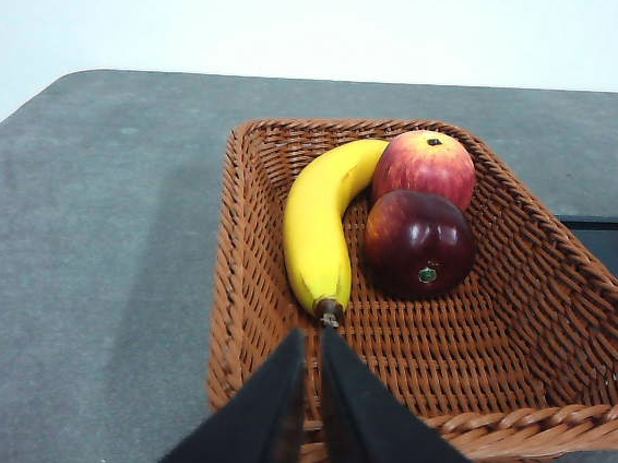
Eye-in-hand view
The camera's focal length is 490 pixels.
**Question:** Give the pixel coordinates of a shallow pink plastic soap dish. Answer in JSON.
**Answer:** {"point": null}

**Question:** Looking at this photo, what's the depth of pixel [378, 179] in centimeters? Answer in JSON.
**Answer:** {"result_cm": 35.1}

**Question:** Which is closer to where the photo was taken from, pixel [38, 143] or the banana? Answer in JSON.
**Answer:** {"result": "banana"}

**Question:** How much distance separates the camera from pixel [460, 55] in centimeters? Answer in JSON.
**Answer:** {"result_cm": 70.0}

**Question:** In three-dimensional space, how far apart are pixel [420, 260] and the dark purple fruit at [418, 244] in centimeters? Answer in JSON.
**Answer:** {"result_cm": 1.0}

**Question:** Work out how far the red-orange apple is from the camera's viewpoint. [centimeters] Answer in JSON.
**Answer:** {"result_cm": 32.2}

